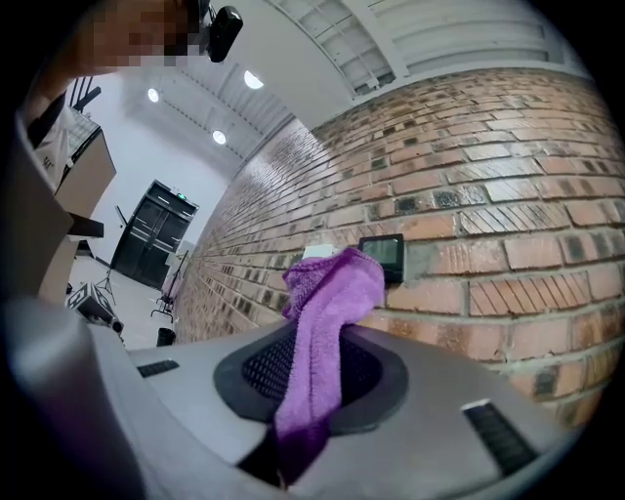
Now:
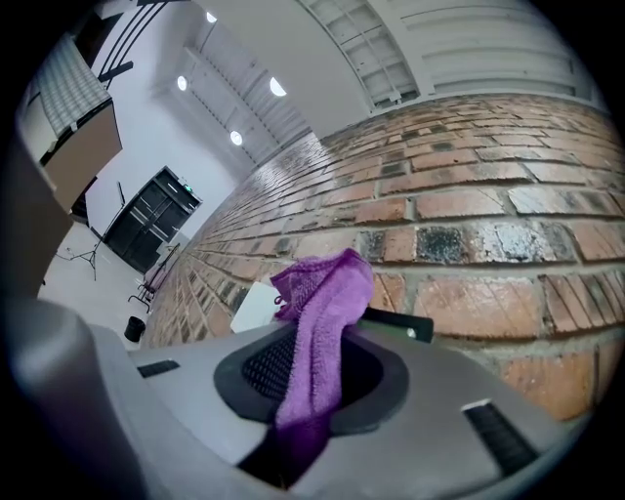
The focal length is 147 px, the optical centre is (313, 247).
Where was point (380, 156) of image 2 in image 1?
[369, 152]
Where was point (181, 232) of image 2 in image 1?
[185, 241]
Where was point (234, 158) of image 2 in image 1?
[221, 157]
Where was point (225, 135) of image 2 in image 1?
[207, 136]
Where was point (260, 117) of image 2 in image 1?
[239, 112]
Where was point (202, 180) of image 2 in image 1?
[193, 185]
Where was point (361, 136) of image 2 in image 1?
[351, 130]
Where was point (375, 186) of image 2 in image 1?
[369, 176]
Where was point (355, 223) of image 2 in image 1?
[361, 201]
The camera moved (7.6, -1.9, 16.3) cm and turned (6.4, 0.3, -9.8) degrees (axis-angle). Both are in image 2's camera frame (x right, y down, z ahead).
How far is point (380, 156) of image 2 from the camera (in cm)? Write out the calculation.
In image 1: (369, 152)
Lens distortion: too large to triangulate
Estimated depth ≈ 29.8 cm
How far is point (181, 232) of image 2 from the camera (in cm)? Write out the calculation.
In image 1: (185, 241)
Lens distortion: too large to triangulate
Estimated depth ≈ 392.0 cm
